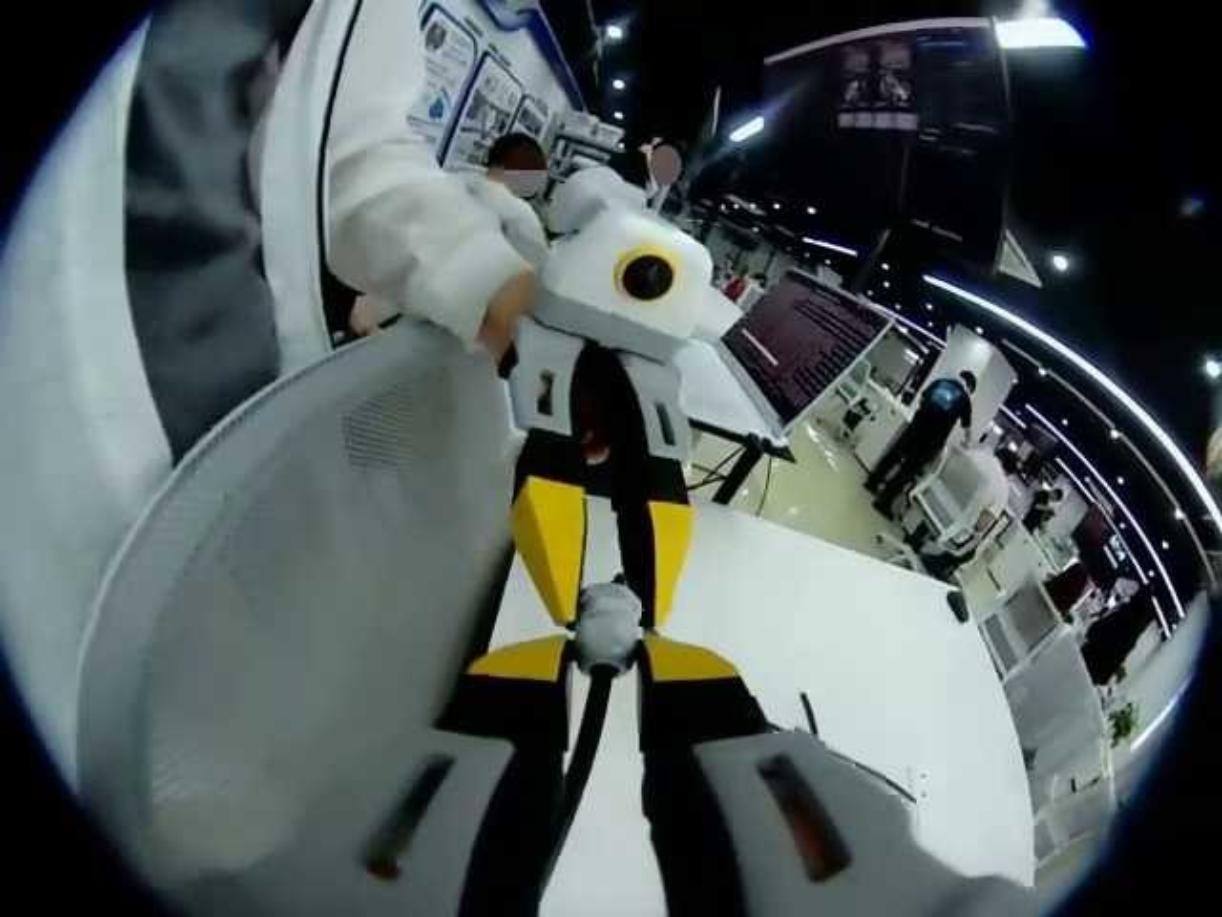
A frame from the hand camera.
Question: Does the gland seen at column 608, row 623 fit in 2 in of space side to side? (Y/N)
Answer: Y.

